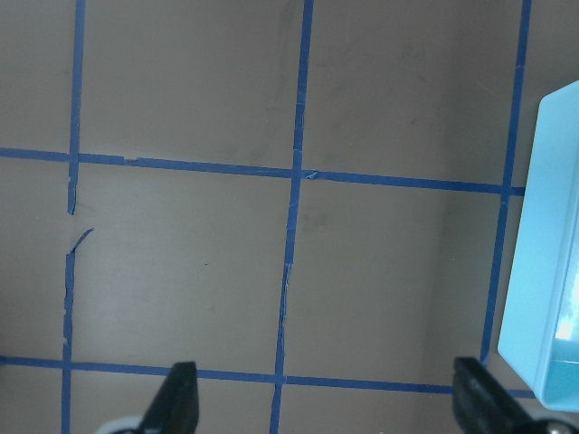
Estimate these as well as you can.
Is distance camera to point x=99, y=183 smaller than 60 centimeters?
yes

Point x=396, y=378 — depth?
around 49.5 centimeters

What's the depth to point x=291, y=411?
around 49.7 centimeters

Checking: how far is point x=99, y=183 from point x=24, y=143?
around 9.1 centimeters

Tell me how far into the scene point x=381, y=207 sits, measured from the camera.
around 47.3 centimeters

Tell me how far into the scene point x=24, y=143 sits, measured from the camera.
around 46.1 centimeters

